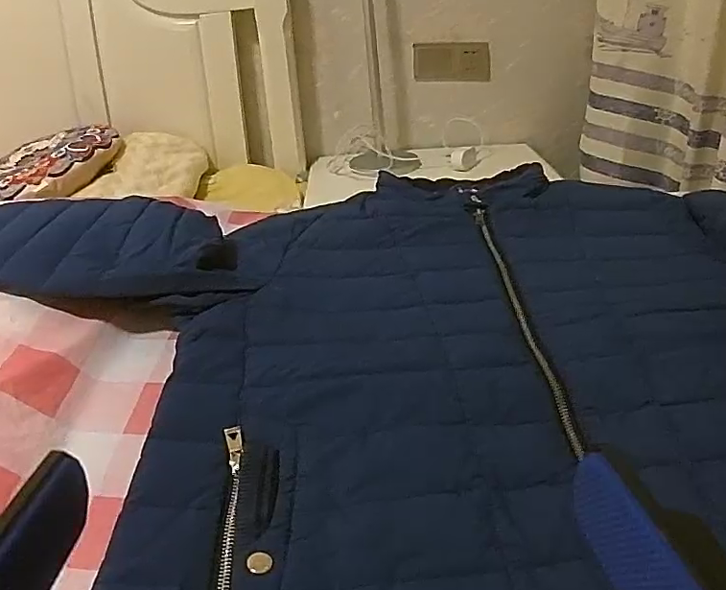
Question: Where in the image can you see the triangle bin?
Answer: No triangle bin in view, so I can't say.

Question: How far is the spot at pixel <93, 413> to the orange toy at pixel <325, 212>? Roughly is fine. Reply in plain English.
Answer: I can't tell, because I don't see any orange toy.

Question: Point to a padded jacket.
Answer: <431, 389>

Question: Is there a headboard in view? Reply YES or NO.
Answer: YES.

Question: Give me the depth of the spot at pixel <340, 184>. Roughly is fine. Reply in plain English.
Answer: The depth of the spot at pixel <340, 184> is 117 cm.

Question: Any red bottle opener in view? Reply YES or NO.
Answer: NO.

